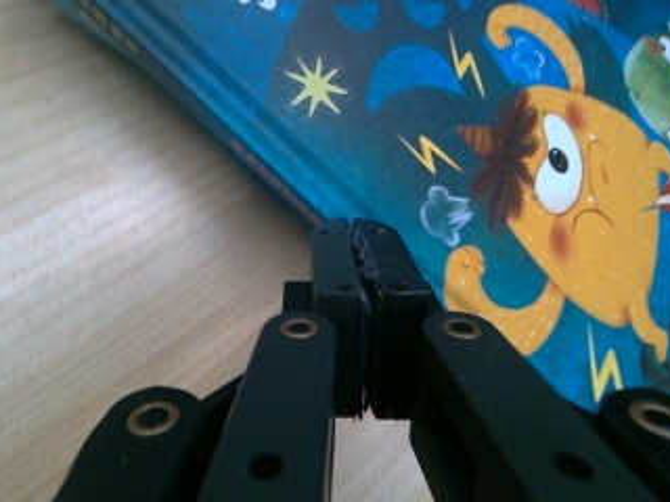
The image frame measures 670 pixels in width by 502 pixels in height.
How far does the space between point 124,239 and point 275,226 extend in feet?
0.136

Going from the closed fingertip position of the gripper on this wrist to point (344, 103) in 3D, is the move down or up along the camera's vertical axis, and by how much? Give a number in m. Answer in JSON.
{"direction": "up", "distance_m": 0.048}

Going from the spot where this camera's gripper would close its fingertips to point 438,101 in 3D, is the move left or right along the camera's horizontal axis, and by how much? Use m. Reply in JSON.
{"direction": "right", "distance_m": 0.034}

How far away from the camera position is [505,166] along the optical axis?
0.168m

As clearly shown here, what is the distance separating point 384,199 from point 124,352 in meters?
0.083

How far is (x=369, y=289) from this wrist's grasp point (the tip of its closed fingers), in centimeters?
2.7

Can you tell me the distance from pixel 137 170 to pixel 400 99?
0.286 feet

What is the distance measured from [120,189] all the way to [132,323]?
36mm

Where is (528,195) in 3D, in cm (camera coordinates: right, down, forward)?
(7.0, -2.0, 16.9)

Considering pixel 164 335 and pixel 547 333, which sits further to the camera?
pixel 547 333

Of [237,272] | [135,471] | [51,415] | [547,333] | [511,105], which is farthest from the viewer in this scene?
[511,105]

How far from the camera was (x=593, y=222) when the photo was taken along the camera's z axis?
0.179m

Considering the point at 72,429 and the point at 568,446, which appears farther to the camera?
the point at 72,429

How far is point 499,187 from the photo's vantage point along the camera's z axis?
16.4 centimetres

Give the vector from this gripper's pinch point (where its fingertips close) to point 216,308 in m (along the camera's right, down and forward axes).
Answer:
(-0.034, 0.013, 0.008)

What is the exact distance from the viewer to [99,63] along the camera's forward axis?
0.403 feet

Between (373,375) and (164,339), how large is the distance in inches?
2.31

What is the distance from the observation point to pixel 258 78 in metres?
0.126

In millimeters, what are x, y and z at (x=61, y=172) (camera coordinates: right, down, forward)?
(-70, -20, 112)

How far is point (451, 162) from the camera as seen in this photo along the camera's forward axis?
15.7 cm

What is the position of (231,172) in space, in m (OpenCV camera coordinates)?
(-0.031, -0.023, 0.132)

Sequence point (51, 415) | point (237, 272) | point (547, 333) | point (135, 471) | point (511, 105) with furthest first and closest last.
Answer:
point (511, 105) > point (547, 333) > point (237, 272) > point (51, 415) > point (135, 471)

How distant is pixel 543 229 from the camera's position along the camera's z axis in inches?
6.63

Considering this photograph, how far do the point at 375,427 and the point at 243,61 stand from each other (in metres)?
0.112

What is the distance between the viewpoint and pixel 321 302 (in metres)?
0.078

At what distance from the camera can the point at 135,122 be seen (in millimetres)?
123
